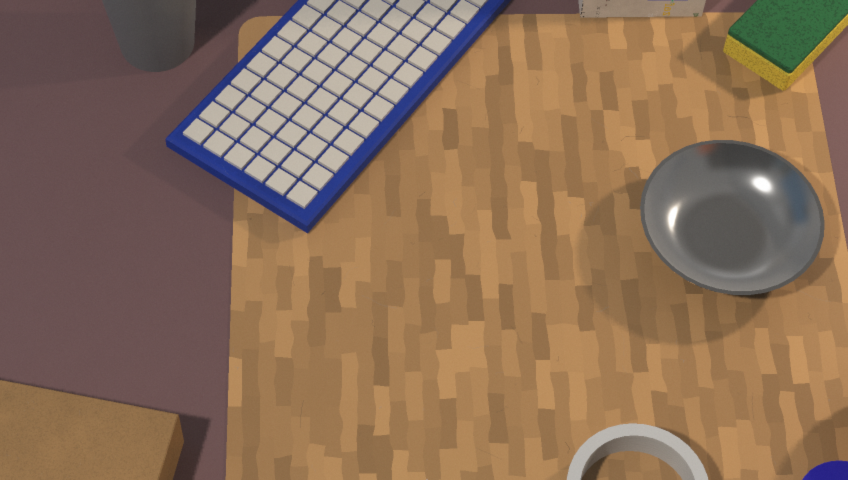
Q1. To pick up the bowl, how wide is it across?
A1. Around 13 cm

